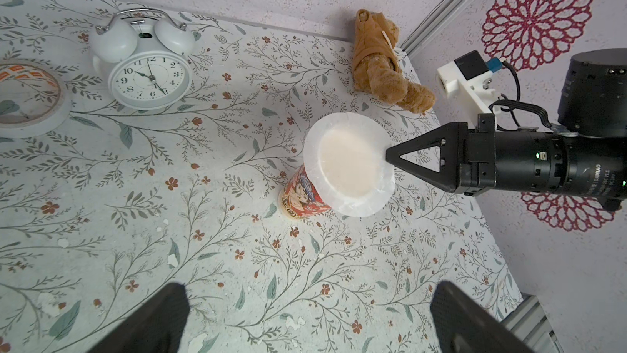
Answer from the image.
does the gripper need to shift right to line up with the tape roll at x=29, y=125
(A) No
(B) Yes
A
Along the approach direction, how far is the tape roll at x=29, y=125 past the fingertips?
(A) 76.6 centimeters
(B) 143.4 centimeters
(C) 40.9 centimeters
(D) 21.9 centimeters
D
